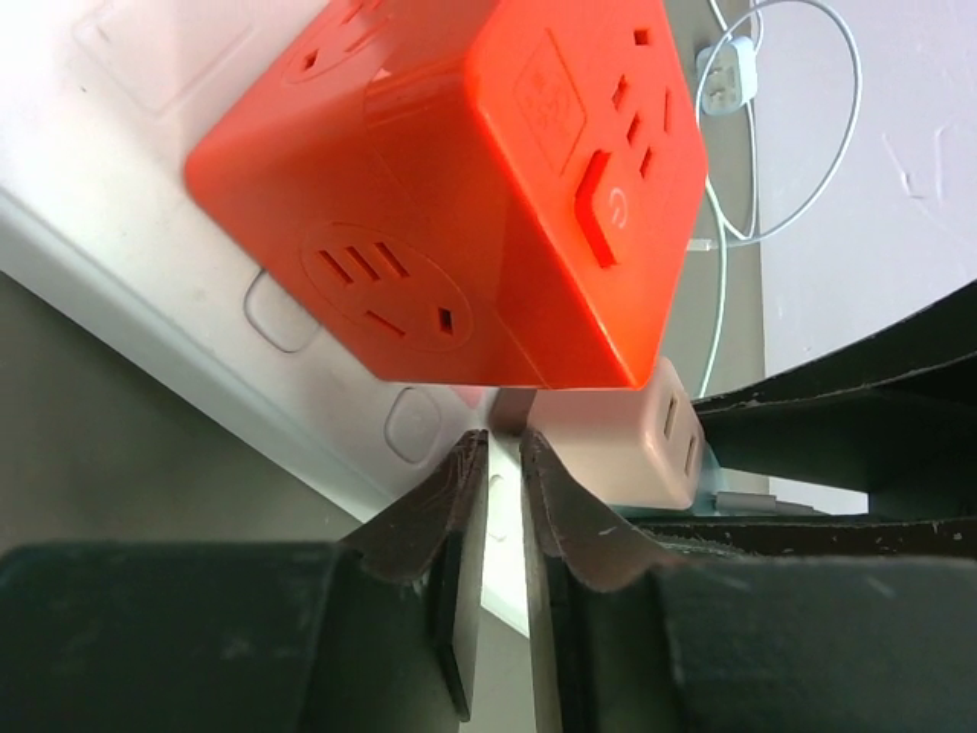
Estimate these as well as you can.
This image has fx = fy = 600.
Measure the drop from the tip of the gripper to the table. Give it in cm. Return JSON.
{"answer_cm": 3.9}

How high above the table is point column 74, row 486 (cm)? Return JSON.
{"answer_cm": 0.0}

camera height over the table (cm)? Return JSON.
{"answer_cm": 12.6}

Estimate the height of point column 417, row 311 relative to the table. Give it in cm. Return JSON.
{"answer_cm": 5.7}

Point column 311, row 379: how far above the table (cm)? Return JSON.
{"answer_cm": 2.8}

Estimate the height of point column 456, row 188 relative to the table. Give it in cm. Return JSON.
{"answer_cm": 7.8}

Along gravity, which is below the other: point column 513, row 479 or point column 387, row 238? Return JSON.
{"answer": "point column 513, row 479"}

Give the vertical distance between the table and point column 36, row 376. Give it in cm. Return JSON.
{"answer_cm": 0.0}

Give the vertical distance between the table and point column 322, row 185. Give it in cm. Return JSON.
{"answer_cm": 5.8}

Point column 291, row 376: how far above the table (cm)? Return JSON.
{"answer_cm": 2.8}

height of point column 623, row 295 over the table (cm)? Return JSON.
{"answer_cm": 8.8}

